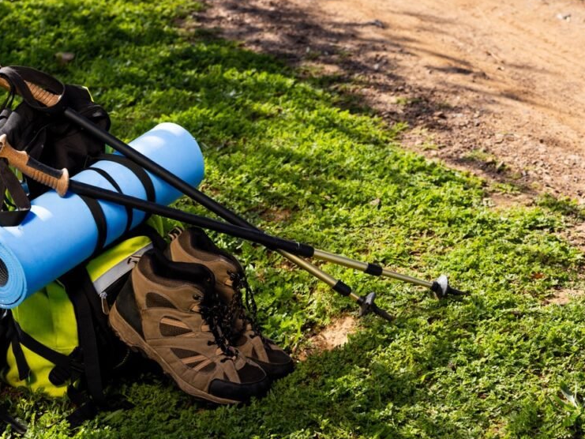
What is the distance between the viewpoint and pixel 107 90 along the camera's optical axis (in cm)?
686

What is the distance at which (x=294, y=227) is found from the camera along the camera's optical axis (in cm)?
530

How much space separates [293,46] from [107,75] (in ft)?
5.23

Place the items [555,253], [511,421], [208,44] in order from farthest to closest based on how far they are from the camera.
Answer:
[208,44]
[555,253]
[511,421]

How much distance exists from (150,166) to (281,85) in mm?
2873

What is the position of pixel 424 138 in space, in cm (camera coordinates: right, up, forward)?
(94, 58, 617)

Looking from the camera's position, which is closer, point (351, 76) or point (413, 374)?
point (413, 374)

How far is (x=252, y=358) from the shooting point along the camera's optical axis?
4.14 m

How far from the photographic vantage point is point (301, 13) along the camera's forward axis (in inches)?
315

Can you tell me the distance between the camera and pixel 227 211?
167 inches

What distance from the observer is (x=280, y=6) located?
8143 millimetres

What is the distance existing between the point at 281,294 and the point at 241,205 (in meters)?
0.95

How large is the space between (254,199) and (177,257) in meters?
1.57

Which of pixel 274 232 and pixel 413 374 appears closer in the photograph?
pixel 413 374

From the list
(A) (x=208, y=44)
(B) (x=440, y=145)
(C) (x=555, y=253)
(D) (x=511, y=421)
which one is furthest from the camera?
(A) (x=208, y=44)

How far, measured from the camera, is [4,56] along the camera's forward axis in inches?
286

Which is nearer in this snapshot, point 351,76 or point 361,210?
point 361,210

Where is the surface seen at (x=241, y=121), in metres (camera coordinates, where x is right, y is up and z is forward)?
(-0.38, 0.72, 6.40)

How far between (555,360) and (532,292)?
0.56 metres

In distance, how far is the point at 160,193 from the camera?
4240 mm

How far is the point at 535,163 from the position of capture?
5.82 meters

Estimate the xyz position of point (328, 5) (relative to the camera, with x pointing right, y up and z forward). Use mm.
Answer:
(345, 2031, 8181)

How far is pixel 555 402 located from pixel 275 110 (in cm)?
337
